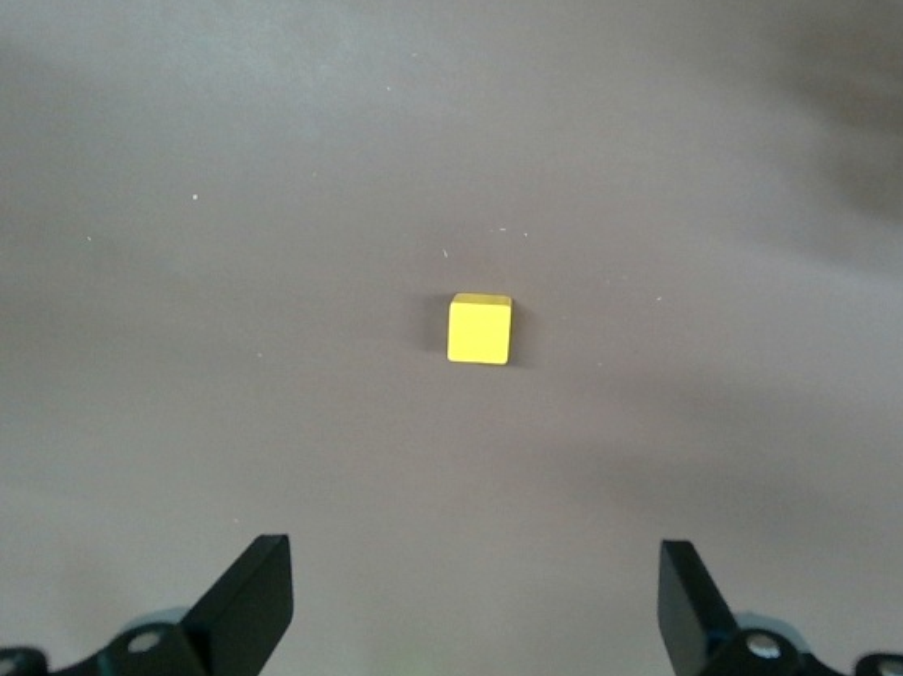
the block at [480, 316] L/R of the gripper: left
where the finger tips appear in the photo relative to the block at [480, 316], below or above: below
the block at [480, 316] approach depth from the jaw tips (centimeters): 35.4
